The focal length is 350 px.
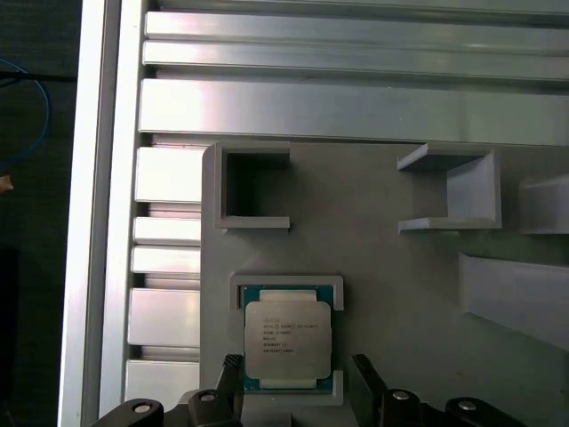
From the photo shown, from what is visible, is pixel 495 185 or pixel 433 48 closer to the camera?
pixel 495 185

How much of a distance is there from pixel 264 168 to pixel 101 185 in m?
0.09

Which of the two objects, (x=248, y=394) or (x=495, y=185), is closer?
(x=495, y=185)

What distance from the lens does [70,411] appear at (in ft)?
0.63

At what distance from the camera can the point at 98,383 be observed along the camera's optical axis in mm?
195

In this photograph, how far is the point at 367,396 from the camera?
11.5 cm

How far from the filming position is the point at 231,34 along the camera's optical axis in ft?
0.66

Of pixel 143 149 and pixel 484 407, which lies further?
pixel 143 149

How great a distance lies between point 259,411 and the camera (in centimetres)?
18.6

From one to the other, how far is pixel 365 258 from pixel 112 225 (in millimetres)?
142

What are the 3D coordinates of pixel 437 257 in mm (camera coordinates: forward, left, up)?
(192, -84, -22)

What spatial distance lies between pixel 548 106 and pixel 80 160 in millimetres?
270

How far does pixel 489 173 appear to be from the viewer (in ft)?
0.51

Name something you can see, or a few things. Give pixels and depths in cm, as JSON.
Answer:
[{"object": "fixture plate", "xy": [373, 268], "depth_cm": 19.1}, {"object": "cpu", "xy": [286, 342], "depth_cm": 17.3}]

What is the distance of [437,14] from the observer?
0.672ft

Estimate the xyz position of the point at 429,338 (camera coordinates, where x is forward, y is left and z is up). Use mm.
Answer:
(190, -79, -65)

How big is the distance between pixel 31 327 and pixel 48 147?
54.8cm

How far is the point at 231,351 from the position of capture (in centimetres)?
18.7
